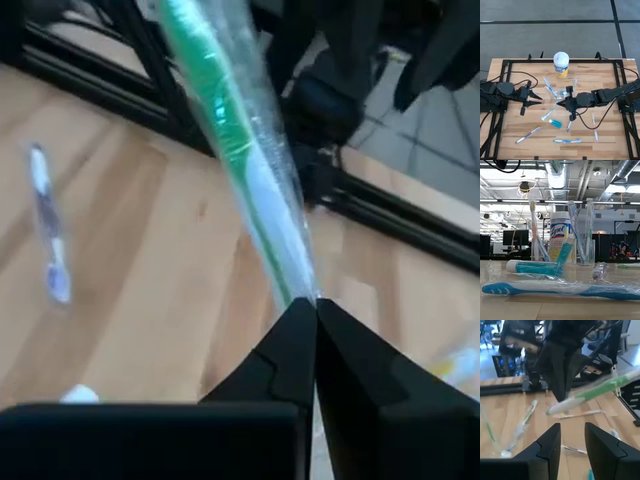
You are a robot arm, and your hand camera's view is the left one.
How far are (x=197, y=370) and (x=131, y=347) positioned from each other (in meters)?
0.057

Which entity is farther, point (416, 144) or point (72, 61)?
point (416, 144)

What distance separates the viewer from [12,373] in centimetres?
31.0

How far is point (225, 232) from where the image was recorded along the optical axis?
47.5cm

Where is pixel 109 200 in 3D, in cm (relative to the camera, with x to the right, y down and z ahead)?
(-12.8, -3.9, 44.2)

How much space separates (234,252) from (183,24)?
1.233 ft

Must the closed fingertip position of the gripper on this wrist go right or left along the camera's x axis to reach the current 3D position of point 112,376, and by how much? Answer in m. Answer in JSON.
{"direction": "left", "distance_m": 0.114}

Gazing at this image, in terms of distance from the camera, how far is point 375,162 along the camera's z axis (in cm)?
69.7

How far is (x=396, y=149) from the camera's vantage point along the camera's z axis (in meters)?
2.882

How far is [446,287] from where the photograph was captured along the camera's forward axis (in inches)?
22.27

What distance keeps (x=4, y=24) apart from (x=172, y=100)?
0.190m

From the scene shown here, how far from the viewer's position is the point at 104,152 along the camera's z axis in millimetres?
482

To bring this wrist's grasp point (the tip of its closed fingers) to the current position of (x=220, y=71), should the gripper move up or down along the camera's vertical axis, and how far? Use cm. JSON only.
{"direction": "up", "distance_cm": 5.5}

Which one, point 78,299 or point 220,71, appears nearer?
point 220,71

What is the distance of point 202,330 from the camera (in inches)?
15.23

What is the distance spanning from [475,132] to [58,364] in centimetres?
417.3

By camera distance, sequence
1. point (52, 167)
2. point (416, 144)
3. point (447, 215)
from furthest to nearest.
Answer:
point (416, 144) → point (447, 215) → point (52, 167)

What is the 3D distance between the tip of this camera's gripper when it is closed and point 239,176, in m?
0.039

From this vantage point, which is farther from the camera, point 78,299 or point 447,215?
point 447,215

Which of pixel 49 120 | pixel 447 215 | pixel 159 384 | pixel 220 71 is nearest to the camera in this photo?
pixel 220 71

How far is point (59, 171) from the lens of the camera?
17.41 inches

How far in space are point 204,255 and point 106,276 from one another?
3.96 inches

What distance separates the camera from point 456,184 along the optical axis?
2908 millimetres

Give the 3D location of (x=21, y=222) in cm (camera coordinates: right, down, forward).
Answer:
(-18.8, -1.6, 38.9)

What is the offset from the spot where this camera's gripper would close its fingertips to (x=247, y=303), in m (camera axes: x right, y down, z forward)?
(-0.011, 0.043, 0.317)

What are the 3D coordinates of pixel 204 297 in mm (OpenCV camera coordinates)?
(-32, 54, 410)

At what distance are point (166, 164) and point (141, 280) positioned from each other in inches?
6.54
